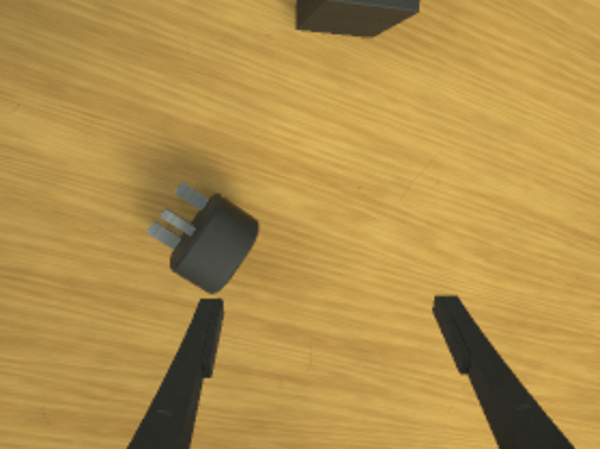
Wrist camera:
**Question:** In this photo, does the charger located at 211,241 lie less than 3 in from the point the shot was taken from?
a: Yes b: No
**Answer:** b

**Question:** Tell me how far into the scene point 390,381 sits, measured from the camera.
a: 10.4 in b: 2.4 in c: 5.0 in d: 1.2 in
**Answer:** a

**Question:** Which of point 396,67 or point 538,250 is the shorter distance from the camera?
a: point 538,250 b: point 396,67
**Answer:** b

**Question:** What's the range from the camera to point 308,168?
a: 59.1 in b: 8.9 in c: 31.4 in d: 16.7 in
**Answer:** b

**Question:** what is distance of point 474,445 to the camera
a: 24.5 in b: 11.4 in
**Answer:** b

